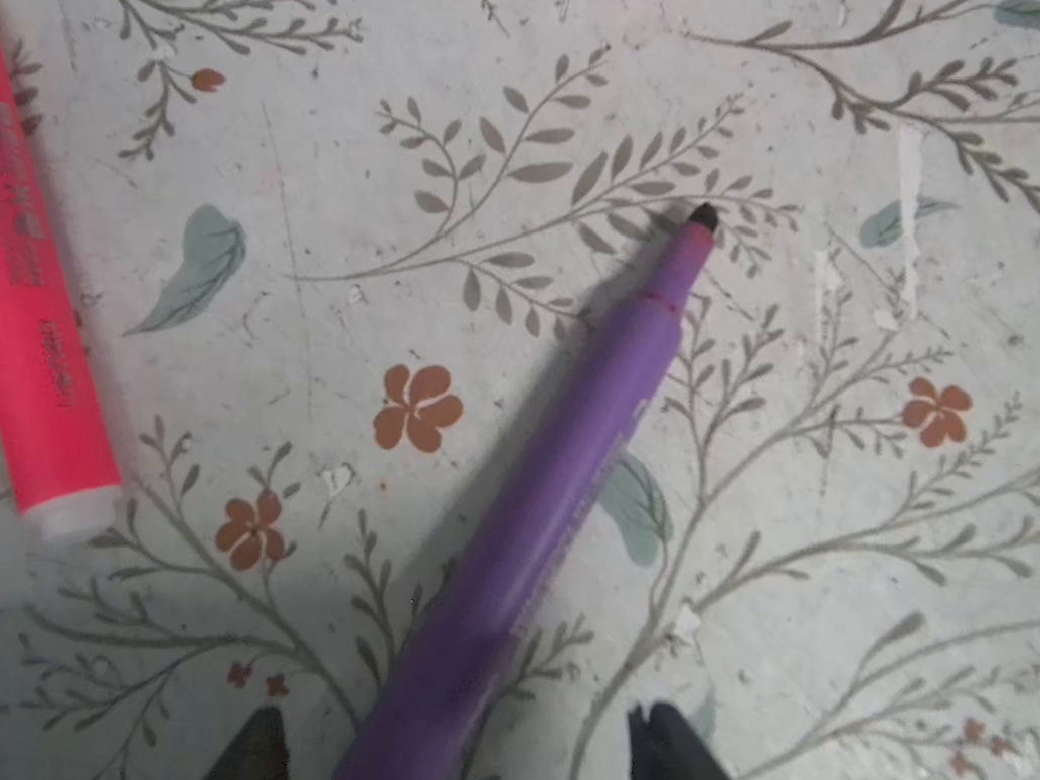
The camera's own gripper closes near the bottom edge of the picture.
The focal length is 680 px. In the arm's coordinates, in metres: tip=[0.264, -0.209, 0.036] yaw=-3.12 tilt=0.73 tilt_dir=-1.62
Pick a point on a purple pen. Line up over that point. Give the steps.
Purple pen: pixel (395, 770)
Where the gripper would land: (449, 725)
Error right in the image ~ -0.008 m
Error up in the image ~ -0.006 m
Image right, in the arm's axes = (cos(yaw), sin(yaw)) = (cos(-3.12), sin(-3.12)) = (-1.000, -0.022)
Image up, in the arm's axes = (-sin(yaw), cos(yaw)) = (0.022, -1.000)
Move = error right * image right + error up * image up = -0.008 * (-1.000, -0.022) + (-0.006) * (0.022, -1.000) = (0.008, 0.006) m
Target = tip + move = (0.264, -0.209) + (0.008, 0.006) = (0.272, -0.203) m
Distance to move = sqrt(0.008**2 + 0.006**2) = 0.010 m
Lined up to begin with (within 0.02 m)? 0.010 < 0.02, so yes
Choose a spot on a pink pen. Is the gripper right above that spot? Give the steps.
Pink pen: pixel (60, 460)
Where the gripper would land: (449, 725)
Error right in the image ~ -0.063 m
Error up in the image ~ 0.038 m
Image right, in the arm's axes = (cos(yaw), sin(yaw)) = (cos(-3.12), sin(-3.12)) = (-1.000, -0.022)
Image up, in the arm's axes = (-sin(yaw), cos(yaw)) = (0.022, -1.000)
Move = error right * image right + error up * image up = -0.063 * (-1.000, -0.022) + 0.038 * (0.022, -1.000) = (0.064, -0.037) m
Target = tip + move = (0.264, -0.209) + (0.064, -0.037) = (0.328, -0.246) m
Distance to move = sqrt(0.064**2 + (-0.037)**2) = 0.074 m
Lined up (within 0.02 m)? 0.074 >= 0.02, so no
